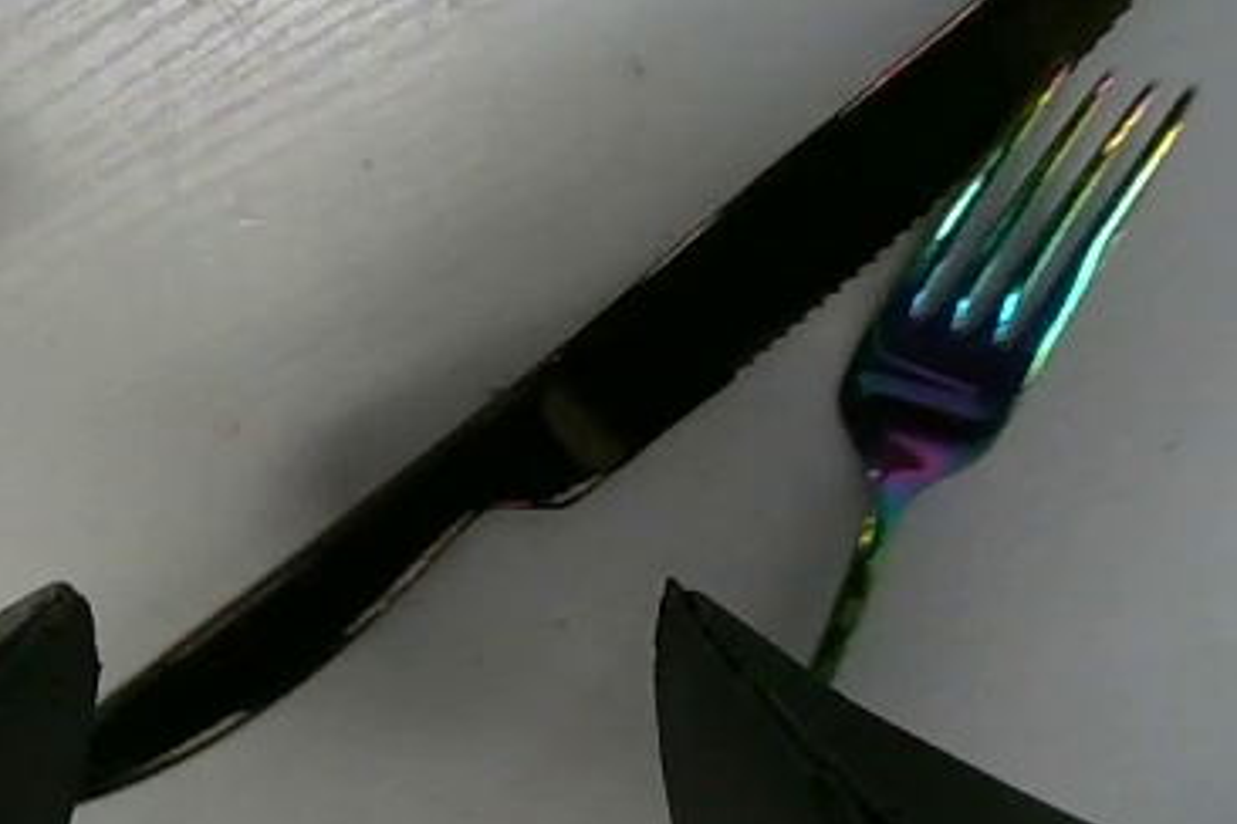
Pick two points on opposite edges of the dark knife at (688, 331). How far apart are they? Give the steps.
True size ~ 1.8 cm
Edges: (645, 277), (727, 380)
Apparent size = sqrt((727 - 645)**2 + (380 - 277)**2) = 132 px
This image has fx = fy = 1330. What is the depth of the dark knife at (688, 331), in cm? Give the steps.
Depth = focal length * true size / apparent size = 1330 * 1.8 / 132 = 18.1 cm
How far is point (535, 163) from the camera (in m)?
0.178
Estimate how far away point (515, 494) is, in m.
0.194
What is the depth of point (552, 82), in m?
0.174
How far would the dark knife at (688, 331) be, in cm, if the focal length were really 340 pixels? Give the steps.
Depth = focal length * true size / apparent size = 340 * 1.8 / 132 = 4.6 cm
